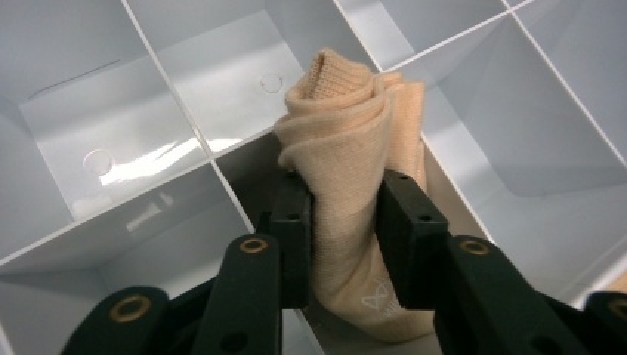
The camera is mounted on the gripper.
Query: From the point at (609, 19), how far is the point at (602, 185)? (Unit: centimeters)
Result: 7.9 centimeters
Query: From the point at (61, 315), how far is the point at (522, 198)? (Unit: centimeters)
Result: 19.1 centimeters
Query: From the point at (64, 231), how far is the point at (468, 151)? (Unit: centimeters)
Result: 16.8 centimeters
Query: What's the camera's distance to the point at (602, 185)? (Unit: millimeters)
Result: 120 millimeters
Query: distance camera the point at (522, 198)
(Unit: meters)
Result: 0.156 meters
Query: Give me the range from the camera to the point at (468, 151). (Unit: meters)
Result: 0.164 meters
